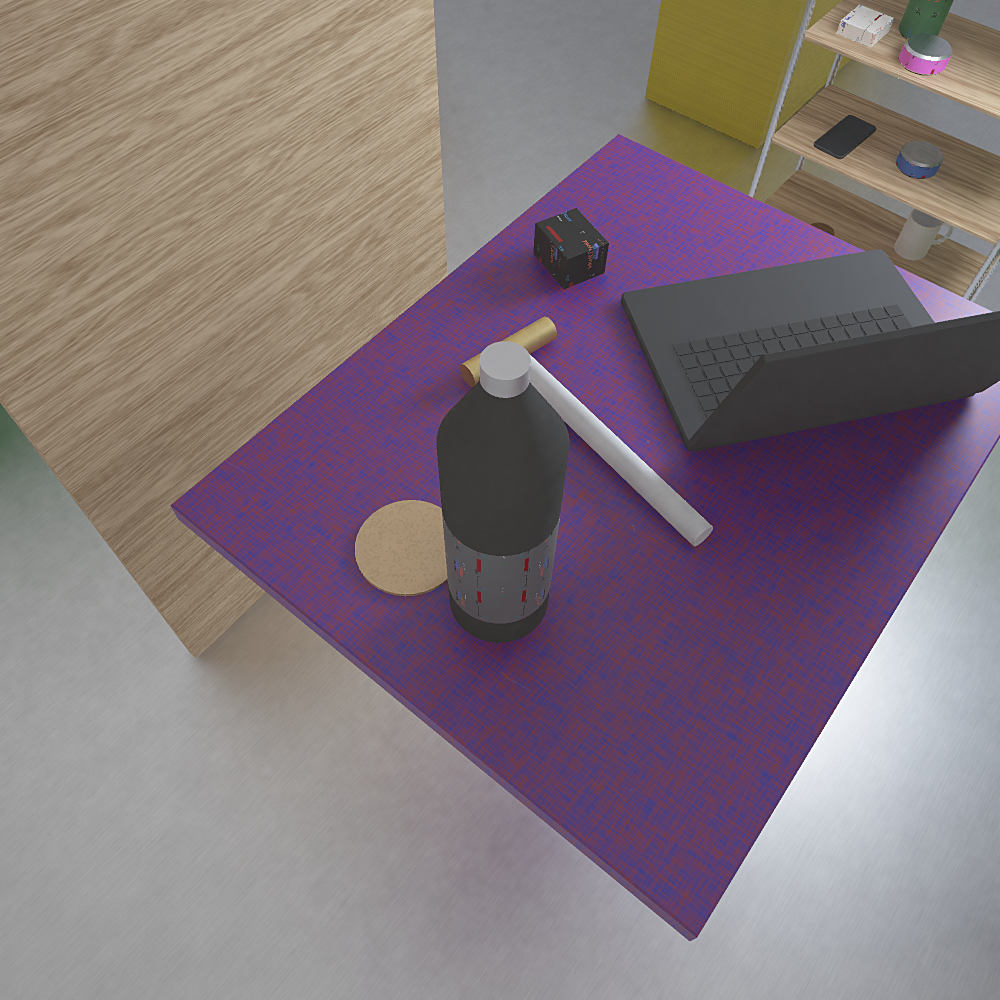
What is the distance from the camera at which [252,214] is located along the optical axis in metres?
1.140

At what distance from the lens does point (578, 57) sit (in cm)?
277.5

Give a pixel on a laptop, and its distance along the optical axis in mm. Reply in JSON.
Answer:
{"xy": [807, 382], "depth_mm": 717}

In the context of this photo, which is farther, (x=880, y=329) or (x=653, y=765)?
(x=880, y=329)

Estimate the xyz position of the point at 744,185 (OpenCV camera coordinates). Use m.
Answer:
(0.698, -0.898, 2.436)

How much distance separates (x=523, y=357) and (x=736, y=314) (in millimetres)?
513

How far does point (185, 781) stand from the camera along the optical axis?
1.523 metres

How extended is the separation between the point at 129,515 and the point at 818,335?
0.982 m

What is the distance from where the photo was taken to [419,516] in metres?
0.798

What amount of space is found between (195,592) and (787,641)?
1.114 metres

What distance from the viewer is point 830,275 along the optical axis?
96.8 cm

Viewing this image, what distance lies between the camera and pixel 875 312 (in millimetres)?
936

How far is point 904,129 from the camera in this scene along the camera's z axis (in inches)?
72.60

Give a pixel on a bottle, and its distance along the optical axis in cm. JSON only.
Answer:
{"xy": [501, 497], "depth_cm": 54.0}

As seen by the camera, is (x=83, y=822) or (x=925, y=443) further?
(x=83, y=822)

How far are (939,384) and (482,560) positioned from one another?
19.82 inches

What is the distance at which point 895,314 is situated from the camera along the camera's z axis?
93.5cm

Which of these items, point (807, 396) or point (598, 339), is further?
point (598, 339)

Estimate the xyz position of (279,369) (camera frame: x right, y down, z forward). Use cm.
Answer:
(-35.3, -20.9, 136.6)
